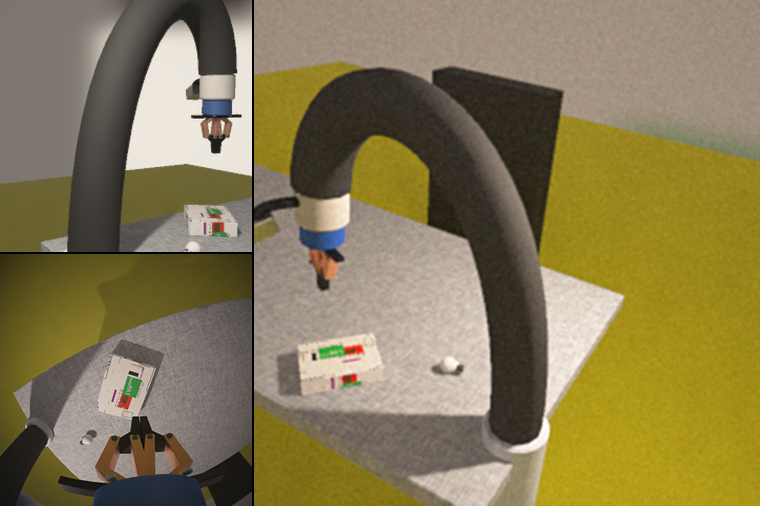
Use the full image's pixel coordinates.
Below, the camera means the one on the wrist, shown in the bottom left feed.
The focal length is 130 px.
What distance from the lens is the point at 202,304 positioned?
35.53 inches

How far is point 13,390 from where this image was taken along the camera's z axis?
112.5 centimetres

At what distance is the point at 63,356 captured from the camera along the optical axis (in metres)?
1.037

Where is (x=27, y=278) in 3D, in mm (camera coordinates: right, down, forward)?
(-1058, -1085, 788)

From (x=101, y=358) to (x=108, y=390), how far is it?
0.204 ft

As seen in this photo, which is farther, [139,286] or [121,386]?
[139,286]

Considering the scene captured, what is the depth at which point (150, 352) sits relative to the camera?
23.9 cm

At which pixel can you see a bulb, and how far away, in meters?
[87, 439], 0.270 meters

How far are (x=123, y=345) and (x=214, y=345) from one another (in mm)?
200

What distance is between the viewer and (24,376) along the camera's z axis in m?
1.081

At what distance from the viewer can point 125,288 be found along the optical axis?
884 millimetres

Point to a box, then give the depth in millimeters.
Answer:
(124,386), 230 millimeters

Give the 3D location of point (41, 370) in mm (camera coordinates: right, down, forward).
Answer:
(-822, -91, 1067)

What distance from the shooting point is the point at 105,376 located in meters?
0.225

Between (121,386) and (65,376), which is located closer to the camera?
(121,386)

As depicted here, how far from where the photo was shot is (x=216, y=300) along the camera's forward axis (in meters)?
0.881

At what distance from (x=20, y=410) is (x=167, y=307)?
1.929 meters

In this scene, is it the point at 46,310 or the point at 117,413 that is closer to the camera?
the point at 117,413

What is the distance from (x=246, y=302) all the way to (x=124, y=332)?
0.355 m
